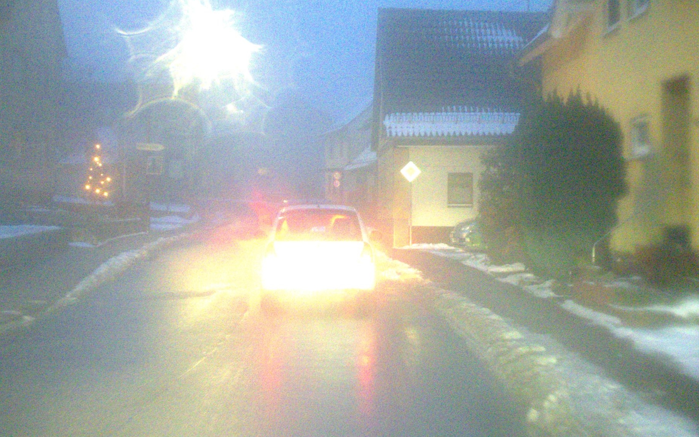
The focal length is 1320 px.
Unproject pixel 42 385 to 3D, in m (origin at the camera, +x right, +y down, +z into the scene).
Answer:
(-2.48, 1.34, 10.68)

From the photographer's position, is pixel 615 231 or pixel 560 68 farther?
pixel 560 68

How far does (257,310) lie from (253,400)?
7.24 metres

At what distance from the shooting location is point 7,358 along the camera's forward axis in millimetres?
12703

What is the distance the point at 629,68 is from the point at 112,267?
409 inches

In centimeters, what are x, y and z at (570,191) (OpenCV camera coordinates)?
(326, -40, 1947)

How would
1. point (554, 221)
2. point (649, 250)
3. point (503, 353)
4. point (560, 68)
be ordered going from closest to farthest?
point (503, 353), point (554, 221), point (649, 250), point (560, 68)

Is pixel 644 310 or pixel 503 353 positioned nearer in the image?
pixel 503 353

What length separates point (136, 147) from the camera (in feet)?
174

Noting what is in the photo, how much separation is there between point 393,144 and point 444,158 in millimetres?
1606

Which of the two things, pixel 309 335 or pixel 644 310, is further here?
pixel 309 335

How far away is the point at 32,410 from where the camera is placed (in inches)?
375

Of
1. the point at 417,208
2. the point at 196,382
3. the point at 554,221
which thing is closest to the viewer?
the point at 196,382

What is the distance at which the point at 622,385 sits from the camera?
418 inches

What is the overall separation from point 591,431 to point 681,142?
1164cm

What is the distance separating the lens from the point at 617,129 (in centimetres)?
1975

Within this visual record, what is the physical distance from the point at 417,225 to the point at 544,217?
1806cm

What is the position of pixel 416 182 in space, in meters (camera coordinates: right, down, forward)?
(1.91, -1.00, 37.29)

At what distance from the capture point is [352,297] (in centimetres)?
1707

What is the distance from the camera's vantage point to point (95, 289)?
2139cm

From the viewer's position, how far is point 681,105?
19.5 metres

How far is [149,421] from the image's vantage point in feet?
29.7

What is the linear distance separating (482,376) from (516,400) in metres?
1.08
